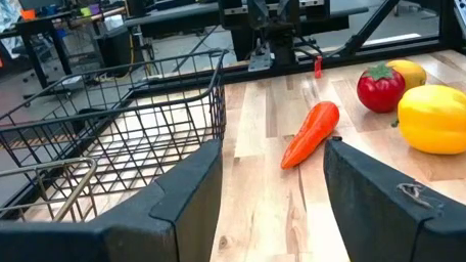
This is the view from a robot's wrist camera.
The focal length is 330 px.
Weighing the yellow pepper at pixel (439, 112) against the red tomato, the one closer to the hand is the yellow pepper.
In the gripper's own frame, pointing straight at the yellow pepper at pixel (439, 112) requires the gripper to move down.
